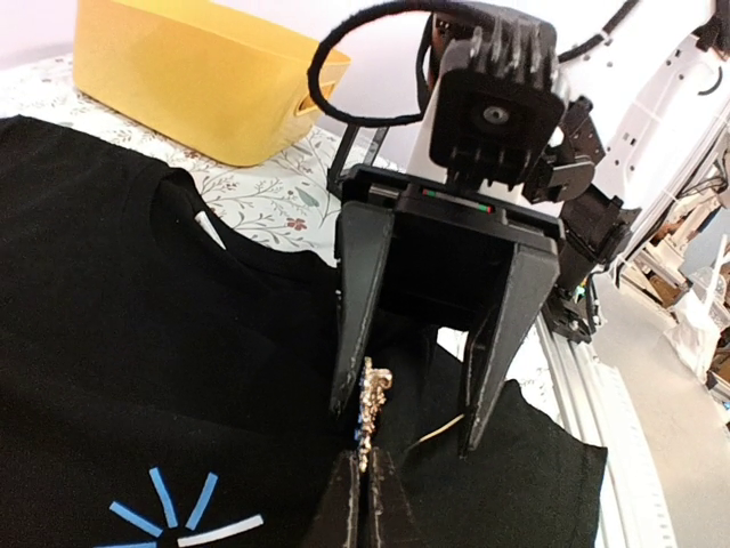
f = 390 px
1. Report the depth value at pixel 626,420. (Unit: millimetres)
Approximately 309 mm.
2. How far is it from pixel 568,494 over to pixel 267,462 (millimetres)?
Around 201 mm.
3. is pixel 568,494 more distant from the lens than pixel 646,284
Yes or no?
No
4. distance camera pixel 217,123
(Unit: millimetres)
308 mm, roughly.
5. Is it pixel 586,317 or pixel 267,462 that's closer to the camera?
That's pixel 267,462.
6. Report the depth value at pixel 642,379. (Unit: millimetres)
Depth: 394 mm.
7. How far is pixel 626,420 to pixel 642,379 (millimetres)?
125 mm
